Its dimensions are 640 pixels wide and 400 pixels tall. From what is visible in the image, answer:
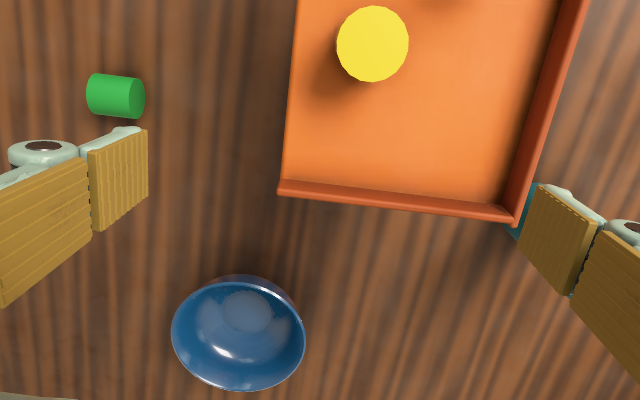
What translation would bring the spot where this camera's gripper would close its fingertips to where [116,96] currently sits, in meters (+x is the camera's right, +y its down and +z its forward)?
(-0.172, -0.078, 0.146)

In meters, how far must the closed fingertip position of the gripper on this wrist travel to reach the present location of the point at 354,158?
0.062

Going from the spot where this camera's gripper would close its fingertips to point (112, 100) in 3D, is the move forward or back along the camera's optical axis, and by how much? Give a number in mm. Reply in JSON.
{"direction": "forward", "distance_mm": 148}

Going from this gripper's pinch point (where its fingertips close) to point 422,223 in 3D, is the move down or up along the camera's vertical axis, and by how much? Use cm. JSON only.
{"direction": "down", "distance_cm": 2.8}

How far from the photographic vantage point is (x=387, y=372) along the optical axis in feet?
1.601

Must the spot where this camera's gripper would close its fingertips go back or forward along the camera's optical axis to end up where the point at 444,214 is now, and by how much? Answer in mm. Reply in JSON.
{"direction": "forward", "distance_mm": 48}

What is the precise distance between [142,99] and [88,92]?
4.3cm

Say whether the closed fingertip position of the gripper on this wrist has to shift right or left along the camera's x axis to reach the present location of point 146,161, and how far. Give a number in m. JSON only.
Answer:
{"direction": "left", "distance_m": 0.087}

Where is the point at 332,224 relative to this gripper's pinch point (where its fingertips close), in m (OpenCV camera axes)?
(0.004, 0.029, 0.222)

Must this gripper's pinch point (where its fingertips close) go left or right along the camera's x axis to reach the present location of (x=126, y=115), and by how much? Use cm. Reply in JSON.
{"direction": "left", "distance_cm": 16.9}

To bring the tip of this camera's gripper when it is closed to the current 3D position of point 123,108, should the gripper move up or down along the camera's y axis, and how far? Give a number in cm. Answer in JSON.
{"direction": "up", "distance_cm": 7.0}

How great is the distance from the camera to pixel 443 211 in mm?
248

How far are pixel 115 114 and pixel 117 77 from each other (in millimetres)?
30

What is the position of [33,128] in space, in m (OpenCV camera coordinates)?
(-0.261, -0.065, 0.391)

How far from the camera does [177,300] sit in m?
0.457

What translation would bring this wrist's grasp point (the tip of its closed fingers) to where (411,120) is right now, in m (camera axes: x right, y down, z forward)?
(0.045, -0.041, 0.049)

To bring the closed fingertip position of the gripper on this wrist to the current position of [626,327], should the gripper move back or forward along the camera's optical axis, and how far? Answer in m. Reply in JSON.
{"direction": "back", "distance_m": 0.068}

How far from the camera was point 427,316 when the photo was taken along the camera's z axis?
1.507ft

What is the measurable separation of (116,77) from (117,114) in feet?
0.098

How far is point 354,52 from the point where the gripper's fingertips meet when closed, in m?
0.065
